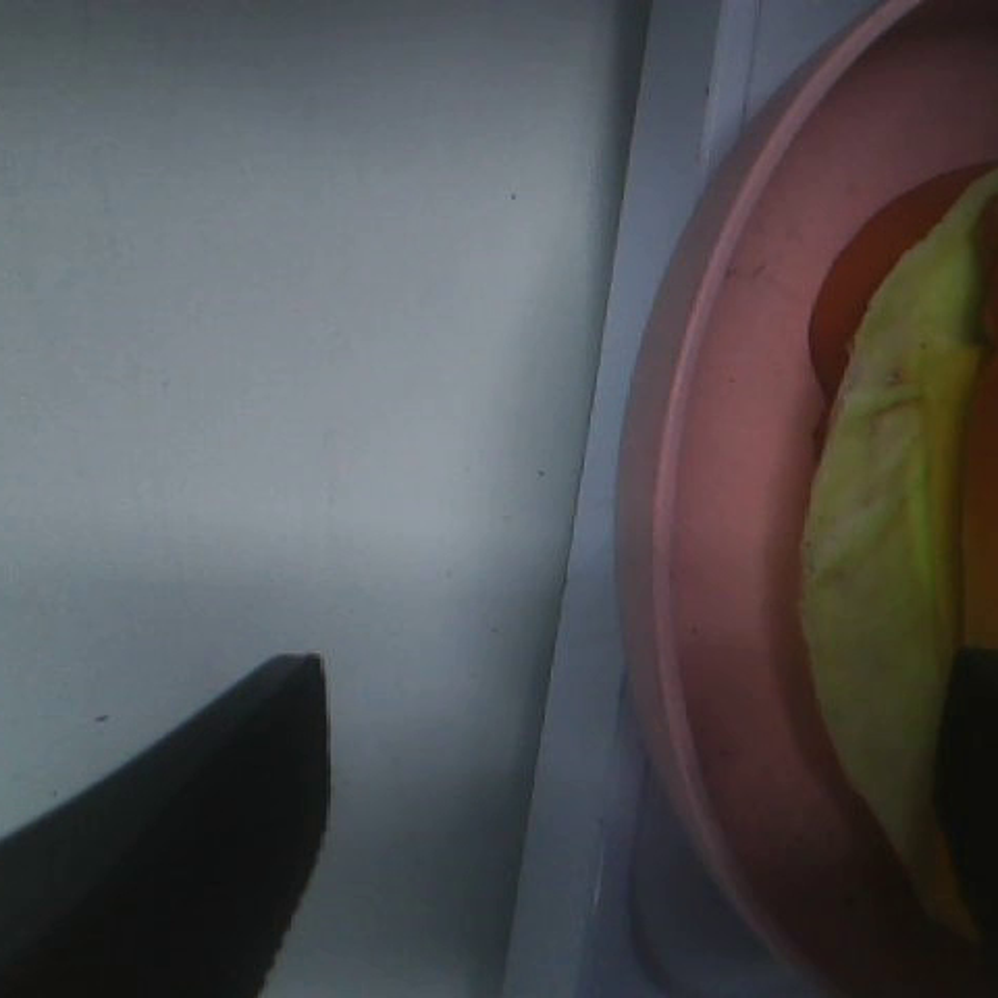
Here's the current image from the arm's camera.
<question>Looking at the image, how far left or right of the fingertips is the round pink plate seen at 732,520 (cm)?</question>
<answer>Right: 1.8 centimetres</answer>
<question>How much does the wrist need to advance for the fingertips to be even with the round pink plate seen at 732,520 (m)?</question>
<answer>0.064 metres</answer>
